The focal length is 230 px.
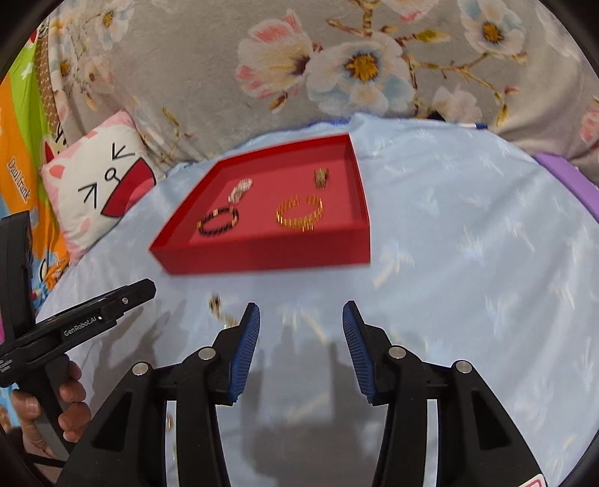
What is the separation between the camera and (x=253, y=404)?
0.447ft

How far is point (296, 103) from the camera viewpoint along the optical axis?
432mm

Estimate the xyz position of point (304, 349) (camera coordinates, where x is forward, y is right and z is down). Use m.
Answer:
(0.162, 0.002, 0.072)

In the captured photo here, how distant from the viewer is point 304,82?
386mm

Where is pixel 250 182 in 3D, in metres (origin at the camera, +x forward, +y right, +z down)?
(0.373, -0.085, -0.116)

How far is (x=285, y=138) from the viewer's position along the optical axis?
1.500 ft

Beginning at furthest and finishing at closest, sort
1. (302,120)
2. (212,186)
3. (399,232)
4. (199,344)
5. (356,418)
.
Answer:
(302,120) > (212,186) > (399,232) > (199,344) > (356,418)

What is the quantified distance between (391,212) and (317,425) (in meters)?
0.224

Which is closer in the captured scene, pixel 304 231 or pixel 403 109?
pixel 304 231

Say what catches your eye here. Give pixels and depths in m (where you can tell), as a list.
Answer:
- tray (262,255): 0.209 m
- loose gold chain (221,311)

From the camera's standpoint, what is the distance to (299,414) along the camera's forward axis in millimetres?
126

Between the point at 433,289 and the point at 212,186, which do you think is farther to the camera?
the point at 212,186

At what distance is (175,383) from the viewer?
0.212ft

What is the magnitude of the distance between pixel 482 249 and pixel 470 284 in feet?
0.163

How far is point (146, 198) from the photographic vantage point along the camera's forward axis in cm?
47.4

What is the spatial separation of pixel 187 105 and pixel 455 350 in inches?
25.78

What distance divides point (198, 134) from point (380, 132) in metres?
0.444

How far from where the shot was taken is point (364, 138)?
0.359 metres
